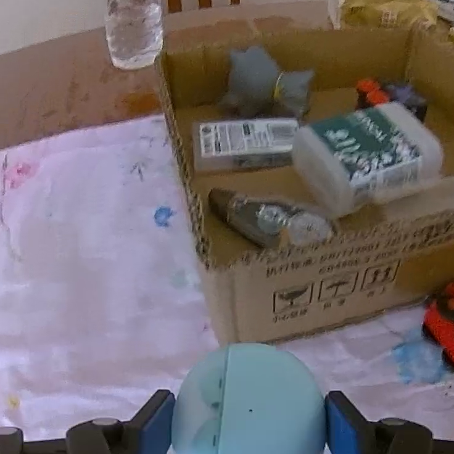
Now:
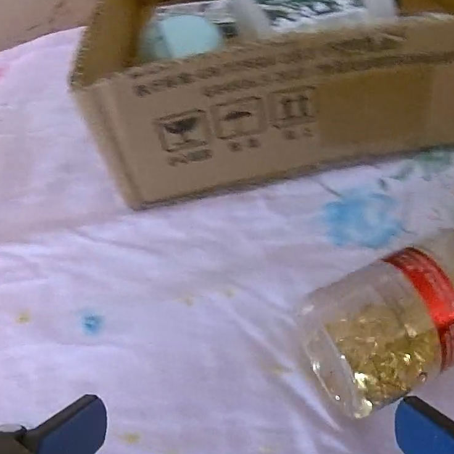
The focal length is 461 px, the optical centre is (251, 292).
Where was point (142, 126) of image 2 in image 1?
[262, 298]
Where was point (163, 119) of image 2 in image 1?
[280, 291]
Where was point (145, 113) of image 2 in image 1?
[268, 288]
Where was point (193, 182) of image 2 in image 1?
[286, 332]
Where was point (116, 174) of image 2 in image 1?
[226, 331]
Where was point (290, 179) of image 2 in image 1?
[360, 322]
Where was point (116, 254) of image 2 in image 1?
hidden
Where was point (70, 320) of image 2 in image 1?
out of view
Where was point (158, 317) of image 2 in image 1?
out of view
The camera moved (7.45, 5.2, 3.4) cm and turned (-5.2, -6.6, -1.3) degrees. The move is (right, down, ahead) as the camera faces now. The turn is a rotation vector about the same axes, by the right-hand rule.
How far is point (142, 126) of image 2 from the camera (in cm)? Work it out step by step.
In image 1: (262, 298)
Lens distortion: too large to triangulate
Estimated depth: about 17.8 cm
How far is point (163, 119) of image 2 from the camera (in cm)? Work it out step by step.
In image 1: (280, 291)
Lens distortion: too large to triangulate
Estimated depth: about 17.8 cm
